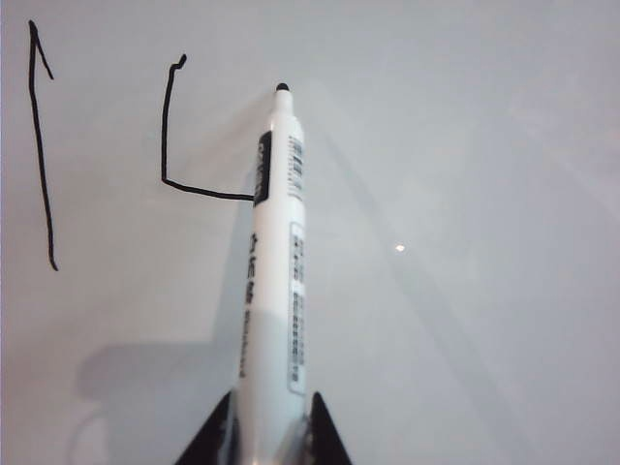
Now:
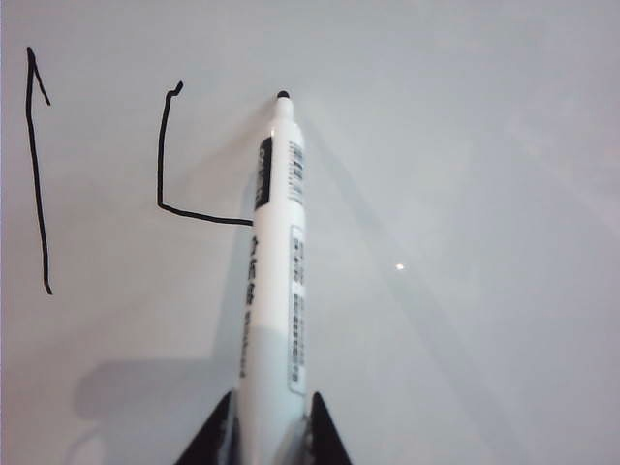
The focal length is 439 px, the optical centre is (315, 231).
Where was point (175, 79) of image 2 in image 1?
[179, 53]
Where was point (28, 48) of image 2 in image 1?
[30, 21]
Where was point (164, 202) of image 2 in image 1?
[168, 178]
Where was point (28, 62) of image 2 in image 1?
[30, 35]
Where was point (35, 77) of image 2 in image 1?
[37, 52]
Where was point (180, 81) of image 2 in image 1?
[184, 55]
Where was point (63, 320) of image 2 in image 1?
[66, 300]
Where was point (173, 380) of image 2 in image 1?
[176, 362]
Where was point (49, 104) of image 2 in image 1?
[53, 78]
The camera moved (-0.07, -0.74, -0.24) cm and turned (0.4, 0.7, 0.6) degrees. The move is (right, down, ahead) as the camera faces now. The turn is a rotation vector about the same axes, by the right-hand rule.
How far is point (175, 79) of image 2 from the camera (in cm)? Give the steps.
In image 1: (179, 53)
Lens distortion: small
Corrected for the turn = (179, 53) rotated by (-0.4, -0.7, -0.6) degrees = (172, 57)
Disparity in y = 57 - 79 = -22 px
Pixels from centre = 57 - 231 = -174 px
Depth = (focal length · move down - pixels from centre · move ahead) / disparity = (439 · (-0.74) - (-174) · (-0.24)) / (-22) = (-324.86 - 41.76) / (-22) = -366.62 / (-22) = 16.7 cm
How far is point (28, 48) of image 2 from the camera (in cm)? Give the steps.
In image 1: (30, 21)
Lens distortion: small
Corrected for the turn = (30, 21) rotated by (-0.4, -0.7, -0.6) degrees = (21, 26)
Disparity in y = 26 - 48 = -22 px
Pixels from centre = 26 - 231 = -205 px
Depth = (focal length · move down - pixels from centre · move ahead) / disparity = (439 · (-0.74) - (-205) · (-0.24)) / (-22) = (-324.86 - 49.2) / (-22) = -374.06 / (-22) = 17.0 cm
